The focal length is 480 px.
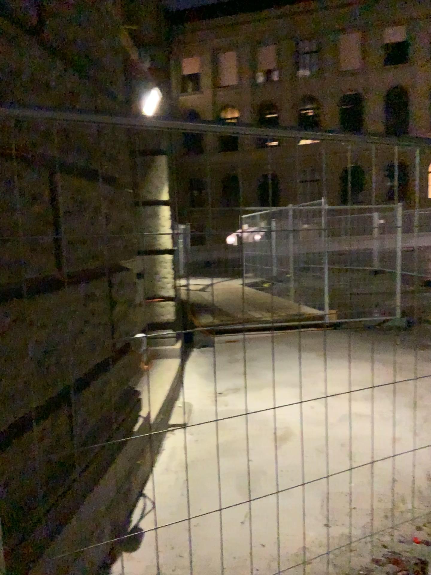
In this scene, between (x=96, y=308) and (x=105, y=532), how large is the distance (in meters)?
1.05

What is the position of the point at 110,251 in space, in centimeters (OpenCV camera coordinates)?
(-59, -17, 268)

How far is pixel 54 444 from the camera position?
177 cm

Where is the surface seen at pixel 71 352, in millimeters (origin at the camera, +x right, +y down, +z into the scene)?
(-633, 317, 2125)

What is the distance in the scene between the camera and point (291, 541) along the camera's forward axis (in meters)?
2.50

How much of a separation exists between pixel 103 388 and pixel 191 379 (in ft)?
6.57

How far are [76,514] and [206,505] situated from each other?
965mm

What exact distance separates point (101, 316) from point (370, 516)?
1.86m

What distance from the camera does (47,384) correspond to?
1.89m

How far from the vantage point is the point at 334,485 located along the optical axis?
117 inches

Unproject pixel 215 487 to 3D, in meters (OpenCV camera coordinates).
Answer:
(0.01, 1.28, 2.96)

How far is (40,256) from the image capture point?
6.39 feet

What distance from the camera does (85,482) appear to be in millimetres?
2074

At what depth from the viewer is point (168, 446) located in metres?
3.42

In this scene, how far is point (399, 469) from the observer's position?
302cm

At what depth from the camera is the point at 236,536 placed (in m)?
2.52
